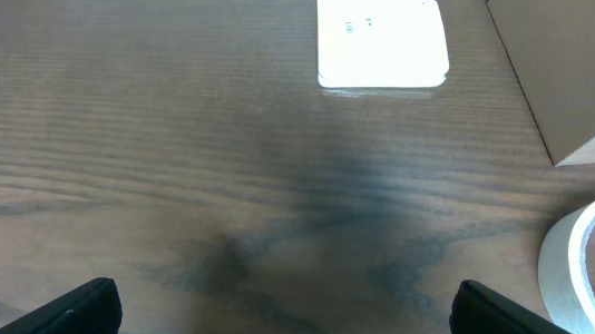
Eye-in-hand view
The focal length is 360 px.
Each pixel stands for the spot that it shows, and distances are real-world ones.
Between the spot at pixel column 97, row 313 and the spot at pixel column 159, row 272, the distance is 10 cm.
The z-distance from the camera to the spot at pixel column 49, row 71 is 25 cm.
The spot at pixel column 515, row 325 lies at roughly 7 cm from the camera.
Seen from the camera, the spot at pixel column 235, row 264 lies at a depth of 19 cm.
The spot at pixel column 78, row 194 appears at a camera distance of 21 cm.
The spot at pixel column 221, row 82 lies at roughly 24 cm from the camera.
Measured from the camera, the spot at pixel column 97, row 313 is 9 cm away.
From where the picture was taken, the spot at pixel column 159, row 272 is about 18 cm away.
